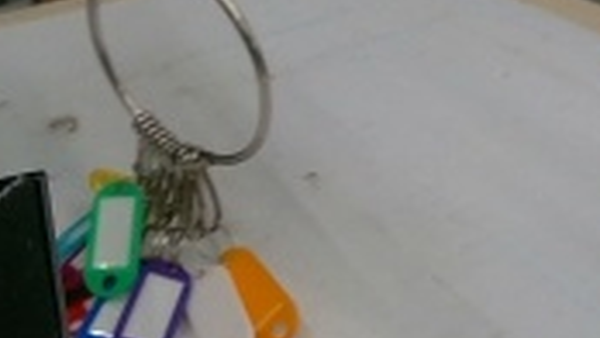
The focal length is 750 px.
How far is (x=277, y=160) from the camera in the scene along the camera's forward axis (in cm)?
38.9

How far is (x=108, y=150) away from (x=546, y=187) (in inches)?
9.01

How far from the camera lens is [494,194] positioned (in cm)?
35.1

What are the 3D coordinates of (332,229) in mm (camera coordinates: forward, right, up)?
(338, 15, -27)

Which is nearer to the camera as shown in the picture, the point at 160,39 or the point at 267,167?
the point at 267,167

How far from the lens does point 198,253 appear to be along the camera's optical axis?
1.082ft

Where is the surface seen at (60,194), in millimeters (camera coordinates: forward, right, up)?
(377, -118, -13)

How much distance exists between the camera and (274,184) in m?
0.371

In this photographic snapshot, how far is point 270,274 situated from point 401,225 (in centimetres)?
6.4

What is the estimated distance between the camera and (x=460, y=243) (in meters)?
0.324

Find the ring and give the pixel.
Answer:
(177,56)

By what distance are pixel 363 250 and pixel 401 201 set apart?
4.0cm

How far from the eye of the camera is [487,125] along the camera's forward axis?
0.407 metres

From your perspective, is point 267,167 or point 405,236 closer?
point 405,236

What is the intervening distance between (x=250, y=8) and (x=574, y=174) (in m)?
0.300

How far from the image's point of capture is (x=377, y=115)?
422 millimetres

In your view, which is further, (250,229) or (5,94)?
(5,94)

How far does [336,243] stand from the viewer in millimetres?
330
